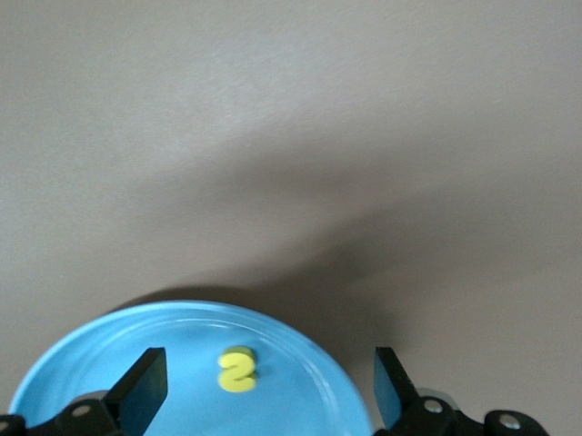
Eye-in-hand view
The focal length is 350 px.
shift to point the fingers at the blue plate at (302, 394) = 1.5 centimetres right; 4.1 centimetres down
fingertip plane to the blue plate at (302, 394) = 3.6 centimetres
